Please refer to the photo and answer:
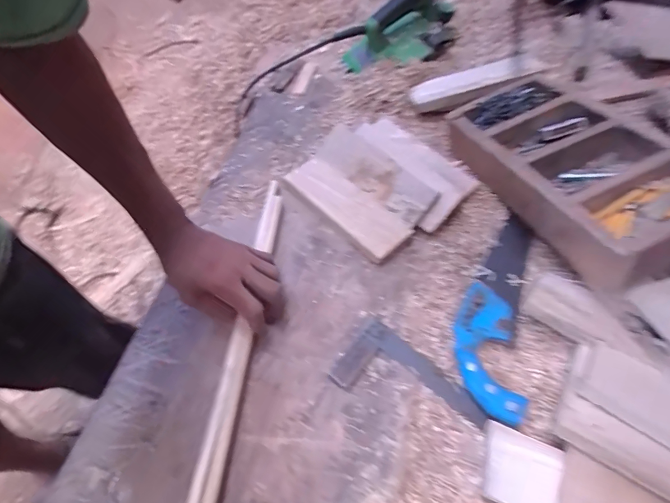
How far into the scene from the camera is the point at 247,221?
0.621m

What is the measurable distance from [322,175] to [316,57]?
12.59 inches

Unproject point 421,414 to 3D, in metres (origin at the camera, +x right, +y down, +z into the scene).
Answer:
(0.103, 0.193, 0.497)

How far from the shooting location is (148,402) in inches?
18.75

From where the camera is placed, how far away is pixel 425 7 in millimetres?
783

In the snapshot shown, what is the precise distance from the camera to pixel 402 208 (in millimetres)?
623

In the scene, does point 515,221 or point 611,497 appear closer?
point 611,497

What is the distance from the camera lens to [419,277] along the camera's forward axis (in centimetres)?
59.2

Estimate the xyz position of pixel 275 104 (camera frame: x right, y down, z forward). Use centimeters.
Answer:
(-10.7, -26.2, 74.9)

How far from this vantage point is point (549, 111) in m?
0.659

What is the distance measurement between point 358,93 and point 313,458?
0.602m

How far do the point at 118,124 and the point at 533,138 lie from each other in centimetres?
58.0

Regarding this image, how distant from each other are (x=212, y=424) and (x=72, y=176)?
134.6cm

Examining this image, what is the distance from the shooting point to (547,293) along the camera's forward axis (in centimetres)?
53.0

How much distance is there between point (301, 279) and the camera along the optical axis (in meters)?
0.565

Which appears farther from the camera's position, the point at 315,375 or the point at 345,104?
the point at 345,104

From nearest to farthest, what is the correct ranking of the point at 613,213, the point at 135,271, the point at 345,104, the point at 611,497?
the point at 611,497
the point at 613,213
the point at 345,104
the point at 135,271

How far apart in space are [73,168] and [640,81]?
1617 millimetres

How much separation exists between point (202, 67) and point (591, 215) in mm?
1090

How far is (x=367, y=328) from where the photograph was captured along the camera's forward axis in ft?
1.767

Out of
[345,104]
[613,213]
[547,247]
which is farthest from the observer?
[345,104]

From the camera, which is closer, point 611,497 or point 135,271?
point 611,497

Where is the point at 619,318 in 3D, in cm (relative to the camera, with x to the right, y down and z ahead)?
(33.5, 7.8, 49.2)
